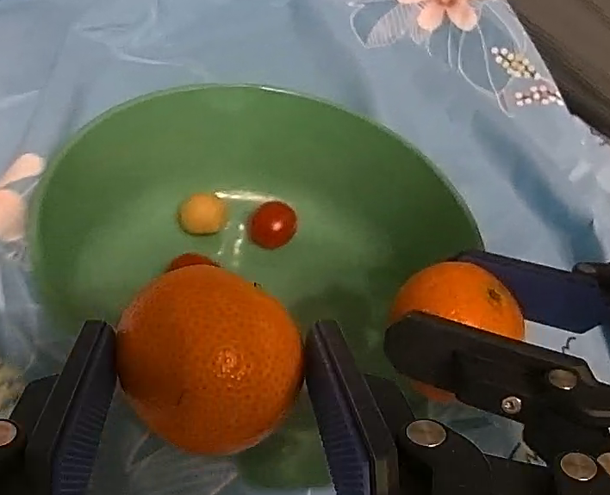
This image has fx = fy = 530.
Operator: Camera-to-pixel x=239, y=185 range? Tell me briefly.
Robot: 31.8 cm or so.
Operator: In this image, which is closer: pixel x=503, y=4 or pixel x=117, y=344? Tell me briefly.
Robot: Pixel x=117, y=344.
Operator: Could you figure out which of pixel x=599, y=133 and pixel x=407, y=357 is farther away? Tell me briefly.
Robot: Farther: pixel x=599, y=133
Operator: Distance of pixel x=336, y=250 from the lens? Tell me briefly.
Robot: Roughly 31.9 cm from the viewpoint.
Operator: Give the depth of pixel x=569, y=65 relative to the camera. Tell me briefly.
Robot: It's about 58.0 cm away.
